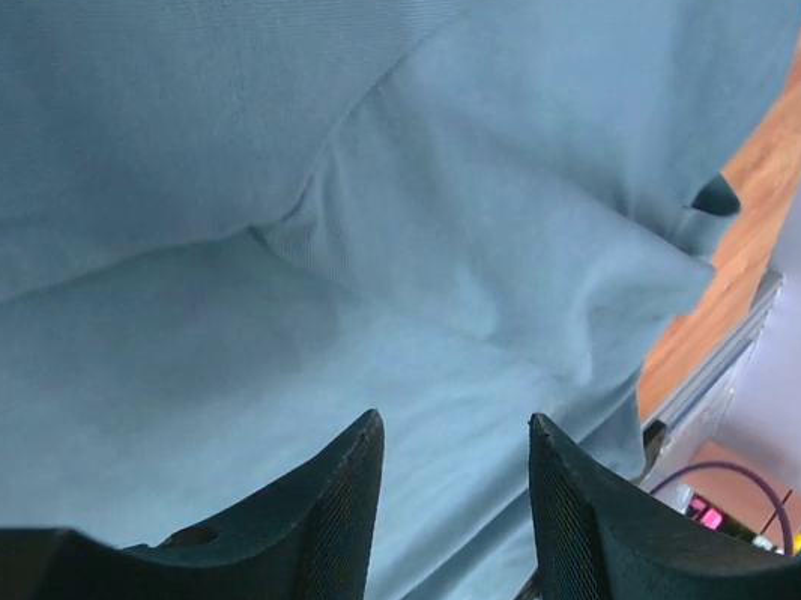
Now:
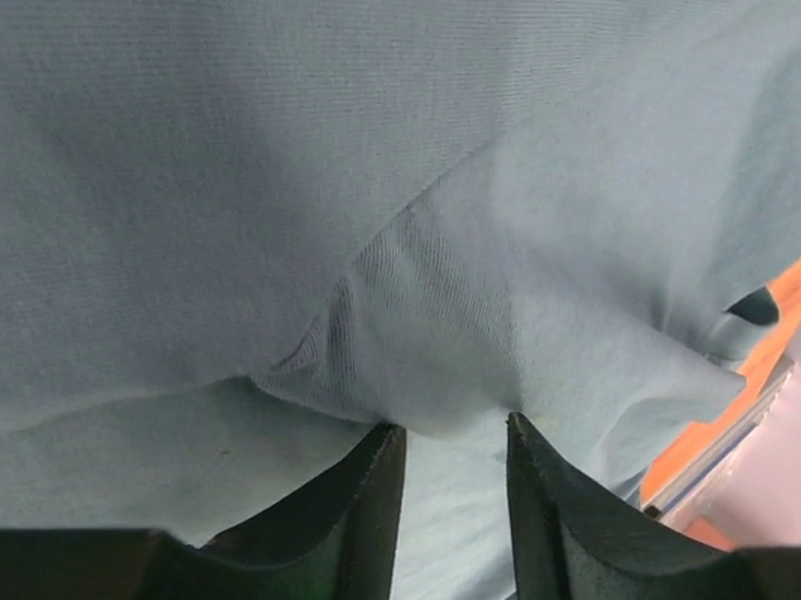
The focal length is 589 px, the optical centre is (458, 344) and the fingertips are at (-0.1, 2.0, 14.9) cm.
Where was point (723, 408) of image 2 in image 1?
[699, 297]
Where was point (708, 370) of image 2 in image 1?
[676, 256]
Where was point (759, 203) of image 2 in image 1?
[701, 92]
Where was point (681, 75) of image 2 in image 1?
out of view
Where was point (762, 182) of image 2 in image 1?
[700, 71]
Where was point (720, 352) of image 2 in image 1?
[690, 248]
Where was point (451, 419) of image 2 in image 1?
[439, 294]
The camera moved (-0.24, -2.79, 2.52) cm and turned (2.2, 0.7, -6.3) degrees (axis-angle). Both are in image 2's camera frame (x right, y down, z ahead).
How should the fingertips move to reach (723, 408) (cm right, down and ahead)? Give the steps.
In image 1: (699, 297)
Lens distortion: small
Without the rotation = (699, 297) rotated by (-2.2, -0.7, 6.3) degrees = (693, 346)
Parallax in y = 346 − 408 = -62 px
Pixels from centre = 346 − 344 = 2 px
Depth = (focal length × move down − pixels from centre × move ahead) / parallax = (589 × (-2.79) − 2 × 2.52) / (-62) = (-1643.31 − 5.04) / (-62) = -1648.35 / (-62) = 26.6 cm
Right of the camera = (x − centre x) × depth / focal length = (723 − 458) × 26.6 / 589 = 12.0 cm
Down from the camera = (y − centre y) × depth / focal length = (408 − 344) × 26.6 / 589 = 2.9 cm
From the fingertips = (right, down, depth) − fingertips = (12.0, 2.9, 26.6) − (-0.1, 2.0, 14.9) = (12.1, 0.9, 11.7) cm
Would closing now pinch that exact spot? no
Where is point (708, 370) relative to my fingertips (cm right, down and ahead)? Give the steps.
In image 1: (676, 256)
Lens distortion: small
Without the rotation = (676, 256) rotated by (-2.2, -0.7, 6.3) degrees = (674, 303)
Parallax in y = 303 − 370 = -67 px
Pixels from centre = 303 − 344 = -41 px
Depth = (focal length × move down − pixels from centre × move ahead) / parallax = (589 × (-2.79) − (-41) × 2.52) / (-67) = (-1643.31 − (-103.32)) / (-67) = -1539.99 / (-67) = 23.0 cm
Right of the camera = (x − centre x) × depth / focal length = (708 − 458) × 23.0 / 589 = 9.8 cm
Down from the camera = (y − centre y) × depth / focal length = (370 − 344) × 23.0 / 589 = 1.0 cm
From the fingertips = (right, down, depth) − fingertips = (9.8, 1.0, 23.0) − (-0.1, 2.0, 14.9) = (9.9, -1.0, 8.1) cm
Would closing now pinch that exact spot? no
